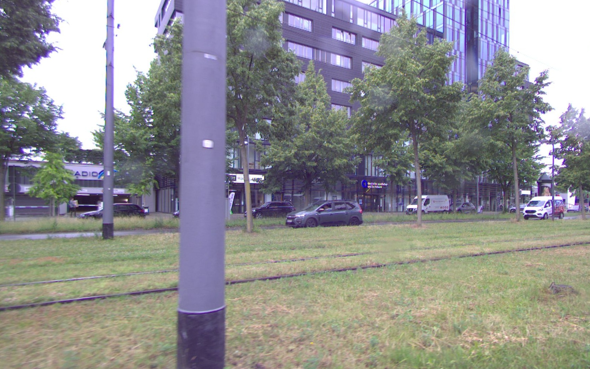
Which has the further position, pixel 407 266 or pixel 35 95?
pixel 35 95

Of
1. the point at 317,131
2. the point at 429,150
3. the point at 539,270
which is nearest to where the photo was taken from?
the point at 539,270

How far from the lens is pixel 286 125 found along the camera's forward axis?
15.4m

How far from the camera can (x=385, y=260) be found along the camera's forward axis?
8.16 metres

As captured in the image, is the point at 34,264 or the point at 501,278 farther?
the point at 34,264

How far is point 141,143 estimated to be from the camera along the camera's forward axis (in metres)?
20.9

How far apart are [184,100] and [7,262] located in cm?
796

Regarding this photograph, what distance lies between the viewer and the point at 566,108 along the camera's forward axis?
30.4 m

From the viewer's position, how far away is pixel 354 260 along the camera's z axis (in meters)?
8.01

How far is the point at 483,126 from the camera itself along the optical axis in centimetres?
2706

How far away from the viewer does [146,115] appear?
24.8 m

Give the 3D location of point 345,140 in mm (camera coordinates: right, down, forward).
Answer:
(3782, -3123, 26644)

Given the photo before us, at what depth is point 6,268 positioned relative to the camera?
7.17 metres

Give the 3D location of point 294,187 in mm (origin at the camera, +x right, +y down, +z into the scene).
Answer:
(-111, 368, 44813)

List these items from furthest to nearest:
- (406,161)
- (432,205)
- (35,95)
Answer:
(432,205)
(406,161)
(35,95)

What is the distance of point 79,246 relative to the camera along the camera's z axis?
10648mm

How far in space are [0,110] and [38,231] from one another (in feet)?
23.2

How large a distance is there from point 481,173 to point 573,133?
1820 cm

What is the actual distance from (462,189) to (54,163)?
58.9 meters

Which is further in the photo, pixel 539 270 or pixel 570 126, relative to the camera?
pixel 570 126

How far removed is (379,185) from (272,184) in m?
27.5

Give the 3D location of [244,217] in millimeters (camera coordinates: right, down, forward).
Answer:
(-2009, 1283, 14419)

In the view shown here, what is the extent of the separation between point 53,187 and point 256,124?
28.1 meters
